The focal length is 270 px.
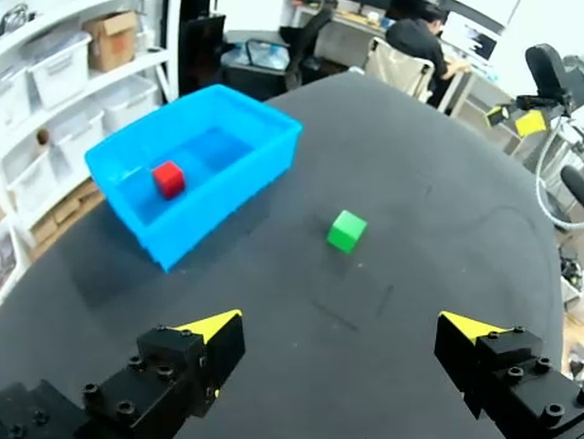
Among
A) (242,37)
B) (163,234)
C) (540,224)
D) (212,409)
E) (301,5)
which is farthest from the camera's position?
(301,5)

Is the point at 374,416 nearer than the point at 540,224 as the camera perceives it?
Yes

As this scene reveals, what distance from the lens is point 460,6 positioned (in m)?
1.77

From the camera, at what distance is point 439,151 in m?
0.48

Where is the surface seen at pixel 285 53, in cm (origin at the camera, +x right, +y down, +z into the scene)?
(-9.9, -119.5, 167.5)

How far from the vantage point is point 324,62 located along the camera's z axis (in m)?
2.17

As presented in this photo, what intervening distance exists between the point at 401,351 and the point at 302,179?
9.75 inches

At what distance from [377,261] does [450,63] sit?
2.20 metres

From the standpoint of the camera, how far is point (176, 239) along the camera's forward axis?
23.8cm

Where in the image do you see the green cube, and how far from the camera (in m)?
(348, 230), 0.278 m

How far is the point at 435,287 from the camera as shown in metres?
0.28

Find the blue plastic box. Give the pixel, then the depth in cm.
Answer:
(224, 203), 27.7 cm

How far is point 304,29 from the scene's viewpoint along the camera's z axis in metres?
1.10

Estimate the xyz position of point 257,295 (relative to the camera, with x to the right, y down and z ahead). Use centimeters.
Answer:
(-3.5, 7.2, 24.8)

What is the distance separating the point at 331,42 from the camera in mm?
2602

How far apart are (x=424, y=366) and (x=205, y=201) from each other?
0.883 ft

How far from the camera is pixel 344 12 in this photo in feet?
7.56

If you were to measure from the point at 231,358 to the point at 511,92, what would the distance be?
2.76m

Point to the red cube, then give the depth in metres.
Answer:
(167, 179), 0.282 metres

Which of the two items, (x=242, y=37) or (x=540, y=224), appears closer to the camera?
(x=540, y=224)
